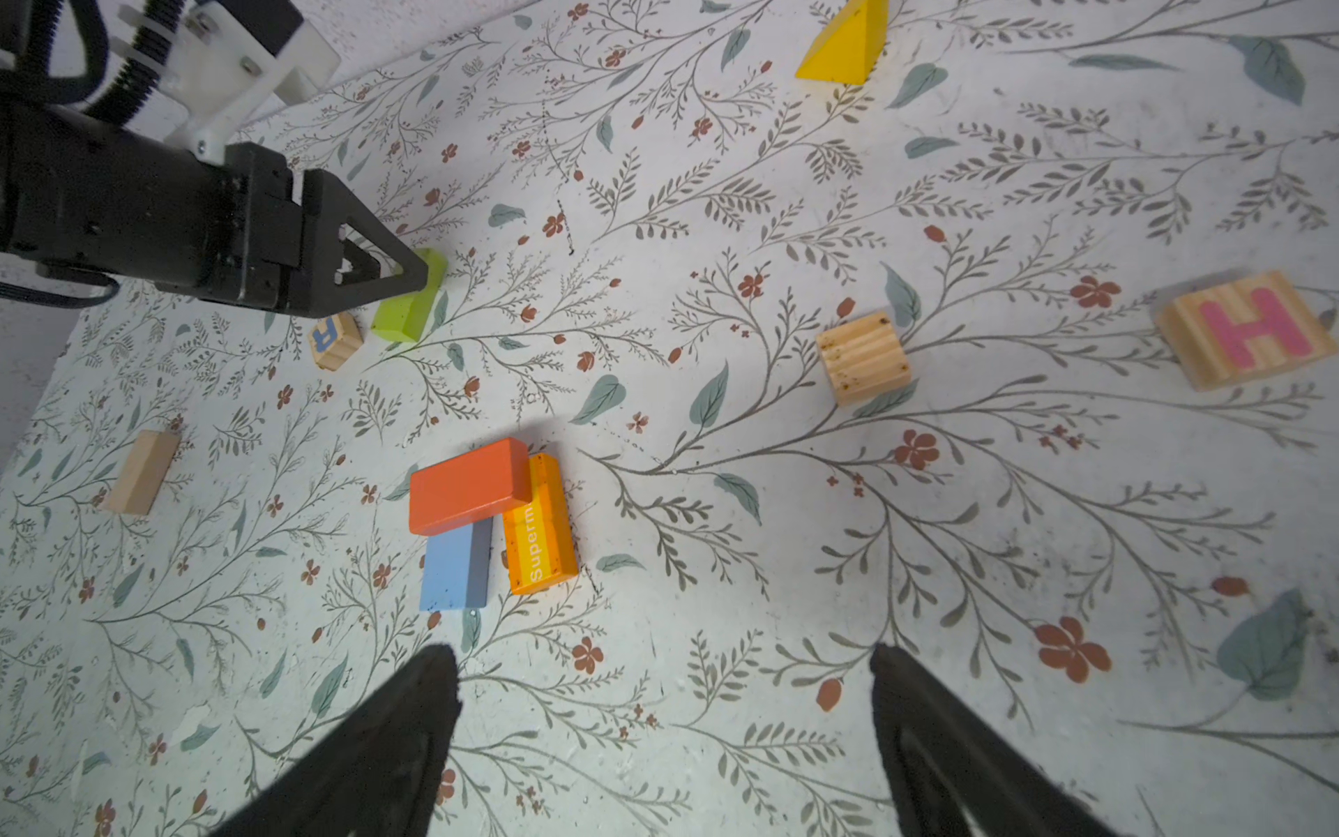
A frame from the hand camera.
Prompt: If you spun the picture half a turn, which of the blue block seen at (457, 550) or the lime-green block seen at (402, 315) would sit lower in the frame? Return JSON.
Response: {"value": "the lime-green block"}

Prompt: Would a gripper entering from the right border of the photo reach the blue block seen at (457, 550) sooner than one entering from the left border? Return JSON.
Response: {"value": "no"}

